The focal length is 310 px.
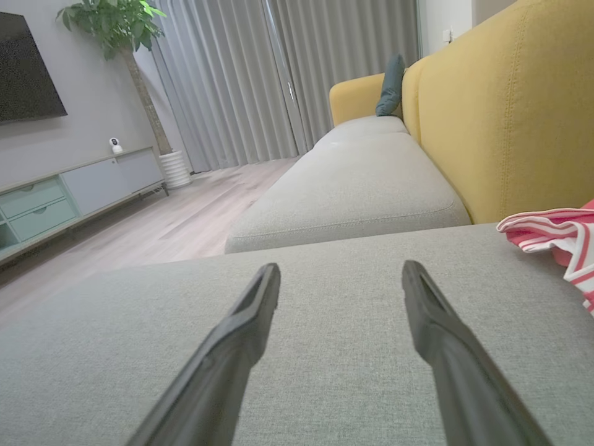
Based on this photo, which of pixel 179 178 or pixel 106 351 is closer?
pixel 106 351

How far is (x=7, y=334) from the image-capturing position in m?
0.464

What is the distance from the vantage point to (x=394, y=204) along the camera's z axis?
2.081ft

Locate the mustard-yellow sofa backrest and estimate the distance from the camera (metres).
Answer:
(534, 105), 0.429 metres

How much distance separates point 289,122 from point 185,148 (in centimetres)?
147.9

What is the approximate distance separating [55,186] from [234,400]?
107.90 inches

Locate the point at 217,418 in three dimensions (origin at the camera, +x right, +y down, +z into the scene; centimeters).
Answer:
(-1.6, 4.0, 6.1)

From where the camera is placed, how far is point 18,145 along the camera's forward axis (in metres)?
2.335

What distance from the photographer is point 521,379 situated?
0.578 ft

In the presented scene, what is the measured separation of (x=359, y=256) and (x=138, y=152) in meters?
3.126

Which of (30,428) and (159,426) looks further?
(30,428)

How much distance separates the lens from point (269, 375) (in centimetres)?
24.2

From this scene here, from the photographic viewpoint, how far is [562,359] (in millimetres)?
179

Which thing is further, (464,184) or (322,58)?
(322,58)

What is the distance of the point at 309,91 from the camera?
12.117 feet

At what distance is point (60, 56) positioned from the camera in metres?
2.763

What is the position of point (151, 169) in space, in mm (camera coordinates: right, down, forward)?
(-1377, -505, 3159)

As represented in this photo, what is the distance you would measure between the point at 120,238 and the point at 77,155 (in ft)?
3.257
